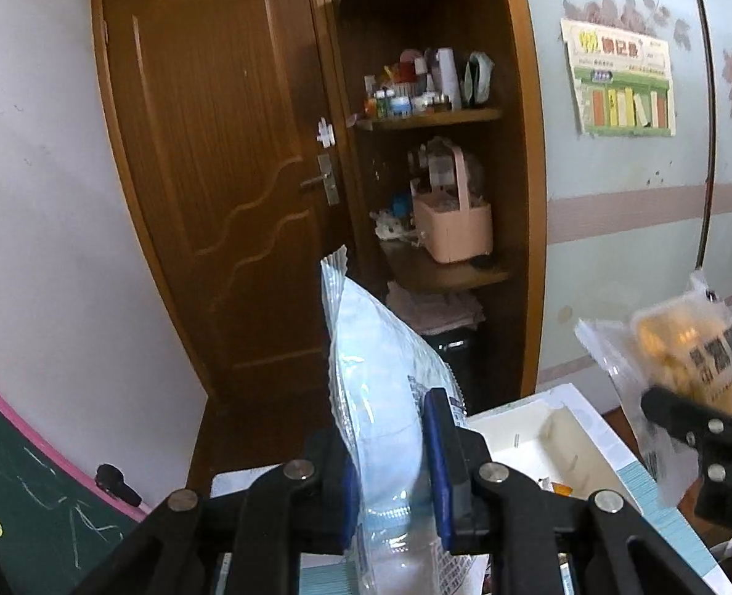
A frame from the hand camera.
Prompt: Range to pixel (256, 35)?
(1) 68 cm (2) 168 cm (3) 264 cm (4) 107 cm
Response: 4

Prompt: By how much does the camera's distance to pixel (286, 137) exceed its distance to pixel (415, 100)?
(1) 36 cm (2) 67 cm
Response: 1

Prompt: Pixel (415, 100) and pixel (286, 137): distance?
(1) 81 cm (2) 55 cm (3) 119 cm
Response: 2

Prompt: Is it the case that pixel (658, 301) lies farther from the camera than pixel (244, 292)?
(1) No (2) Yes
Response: 1

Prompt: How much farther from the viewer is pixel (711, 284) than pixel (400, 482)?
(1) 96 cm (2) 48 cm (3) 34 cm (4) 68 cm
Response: 1

